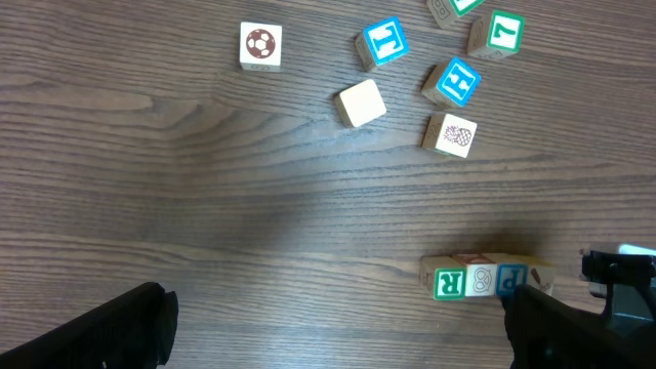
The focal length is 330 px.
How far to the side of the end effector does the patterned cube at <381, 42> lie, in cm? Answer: right: 4.1 cm
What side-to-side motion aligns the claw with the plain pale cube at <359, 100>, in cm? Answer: right: 2.4 cm
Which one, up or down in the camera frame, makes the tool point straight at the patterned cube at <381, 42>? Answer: up
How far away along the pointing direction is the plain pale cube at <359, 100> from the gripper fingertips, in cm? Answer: 19.6 cm
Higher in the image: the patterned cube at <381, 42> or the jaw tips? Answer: the patterned cube at <381, 42>
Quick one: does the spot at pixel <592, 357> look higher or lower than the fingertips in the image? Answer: lower
